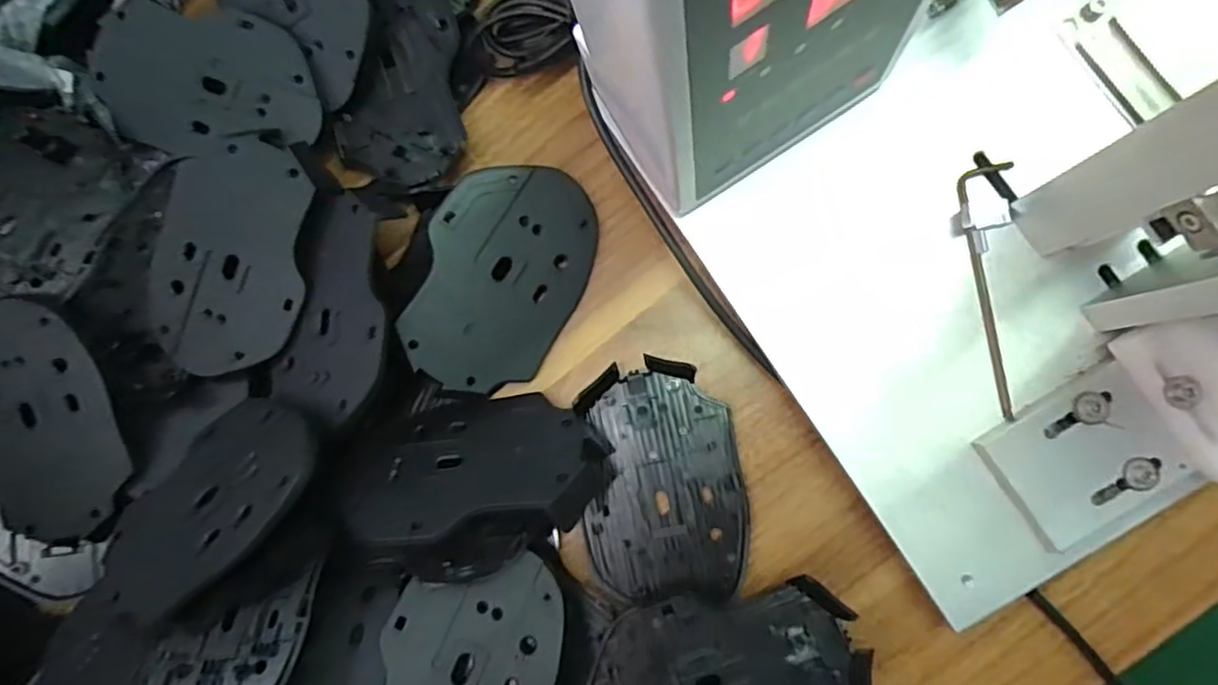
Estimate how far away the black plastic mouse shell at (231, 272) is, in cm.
32.5
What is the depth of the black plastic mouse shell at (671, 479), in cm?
31.7
